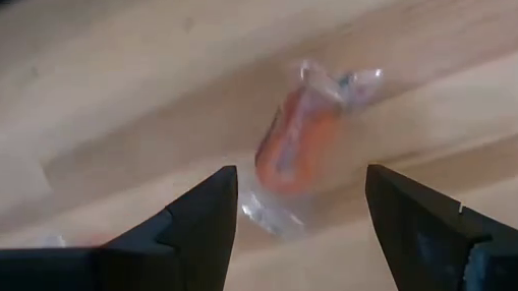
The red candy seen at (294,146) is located 3 centimetres from the end effector's fingertips.
